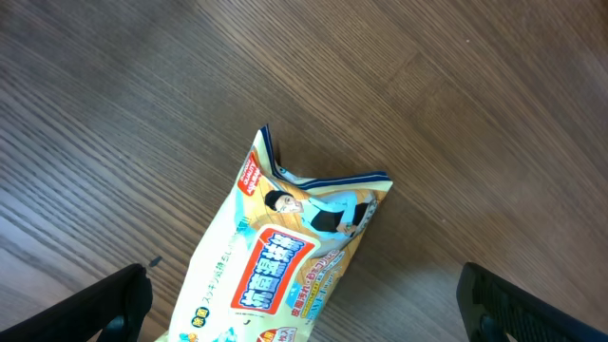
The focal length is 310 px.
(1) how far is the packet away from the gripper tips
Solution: 15.6 centimeters
